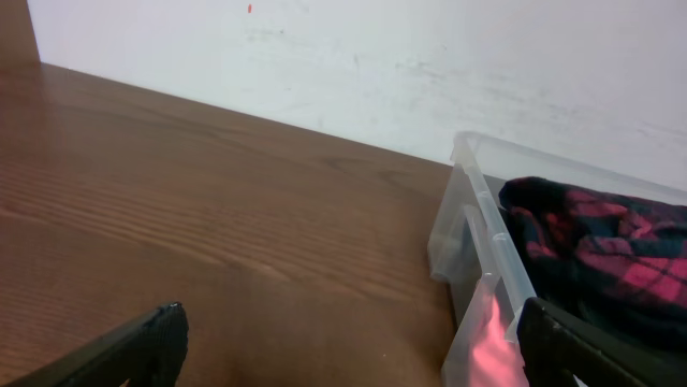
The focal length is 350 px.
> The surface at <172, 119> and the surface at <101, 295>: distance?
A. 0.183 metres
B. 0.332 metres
B.
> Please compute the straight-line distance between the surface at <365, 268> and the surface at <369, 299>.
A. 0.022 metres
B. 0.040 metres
B.
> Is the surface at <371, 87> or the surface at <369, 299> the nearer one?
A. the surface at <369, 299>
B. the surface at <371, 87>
A.
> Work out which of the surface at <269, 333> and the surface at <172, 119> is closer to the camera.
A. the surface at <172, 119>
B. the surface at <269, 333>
B.
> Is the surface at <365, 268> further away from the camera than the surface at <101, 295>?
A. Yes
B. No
A.
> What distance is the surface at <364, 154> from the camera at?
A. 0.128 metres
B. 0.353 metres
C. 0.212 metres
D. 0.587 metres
D.
